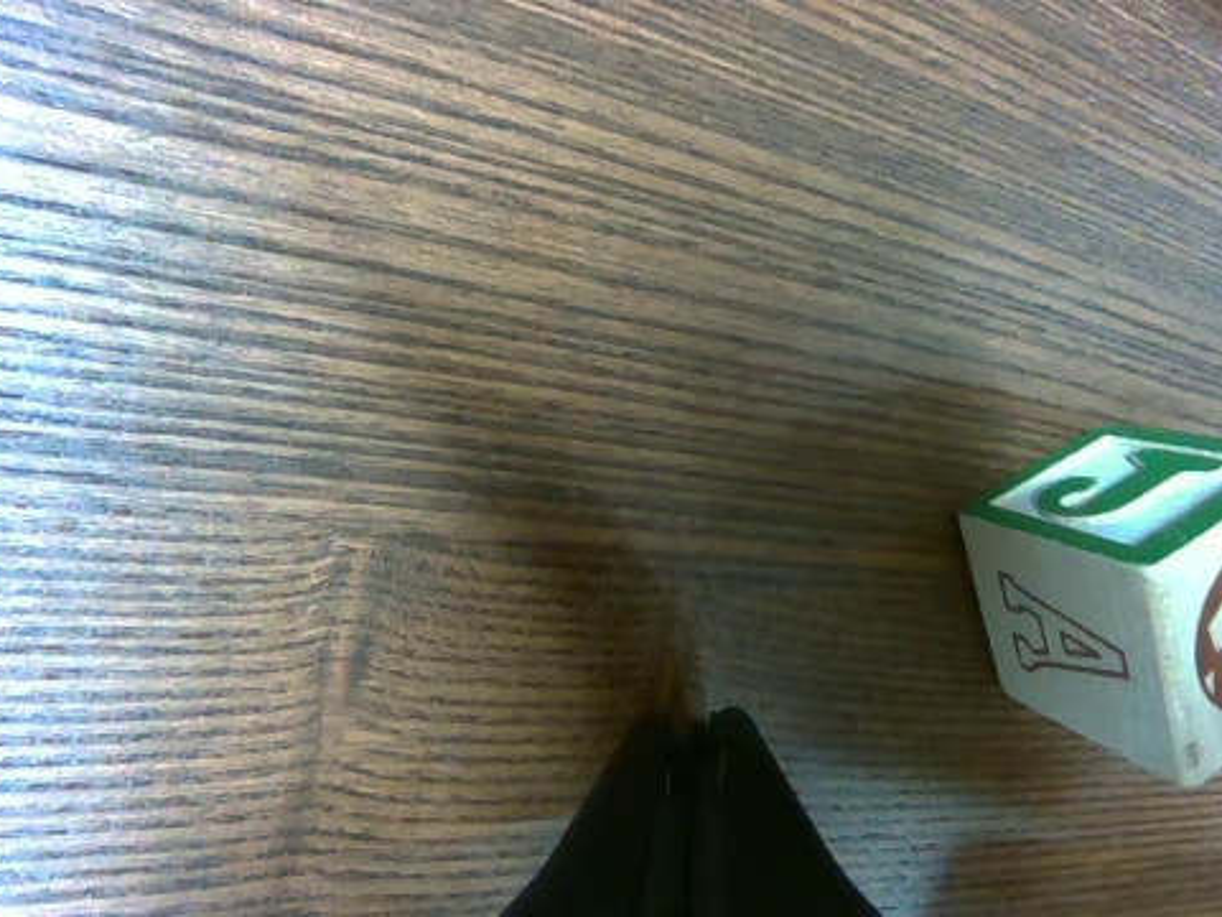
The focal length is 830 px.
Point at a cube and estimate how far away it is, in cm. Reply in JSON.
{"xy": [1149, 546], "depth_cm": 8.8}
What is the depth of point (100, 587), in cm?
7.3
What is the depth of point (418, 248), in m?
0.079
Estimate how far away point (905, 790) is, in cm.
11.6
